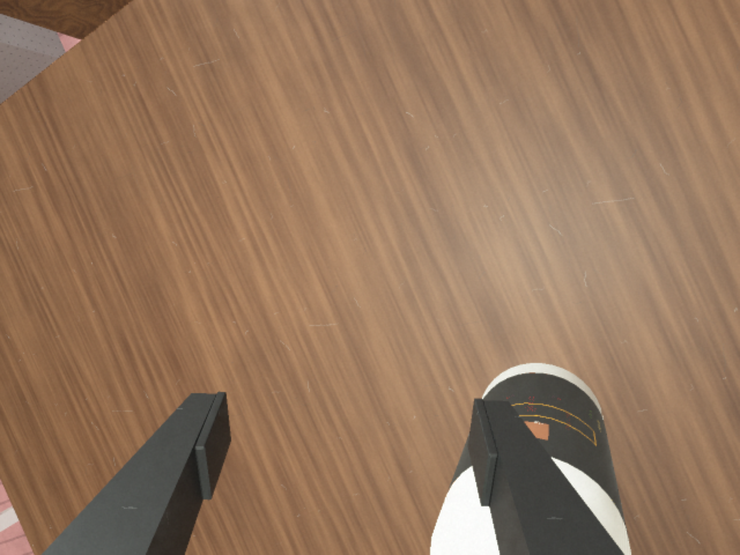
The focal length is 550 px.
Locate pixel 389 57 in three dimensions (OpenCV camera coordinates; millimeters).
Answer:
(9, -105, 264)

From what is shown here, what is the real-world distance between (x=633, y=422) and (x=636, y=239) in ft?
0.274

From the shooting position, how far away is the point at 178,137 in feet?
1.009

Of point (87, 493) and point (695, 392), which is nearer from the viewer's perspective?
point (695, 392)

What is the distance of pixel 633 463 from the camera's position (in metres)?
0.255

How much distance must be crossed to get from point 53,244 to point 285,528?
0.226m

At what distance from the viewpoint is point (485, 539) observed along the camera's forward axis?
0.478 feet

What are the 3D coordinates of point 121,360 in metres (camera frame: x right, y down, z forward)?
(-0.154, 0.051, 0.343)

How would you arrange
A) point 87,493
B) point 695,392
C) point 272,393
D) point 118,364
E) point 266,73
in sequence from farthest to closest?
1. point 87,493
2. point 118,364
3. point 272,393
4. point 266,73
5. point 695,392

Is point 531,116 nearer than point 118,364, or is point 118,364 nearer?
point 531,116

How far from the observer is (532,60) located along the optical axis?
245 mm

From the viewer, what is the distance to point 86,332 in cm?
34.9

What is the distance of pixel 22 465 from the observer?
0.385 meters

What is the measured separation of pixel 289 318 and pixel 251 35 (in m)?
0.149

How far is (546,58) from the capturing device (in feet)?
0.796

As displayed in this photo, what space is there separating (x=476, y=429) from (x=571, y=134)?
16.2 centimetres

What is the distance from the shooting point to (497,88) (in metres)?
0.251
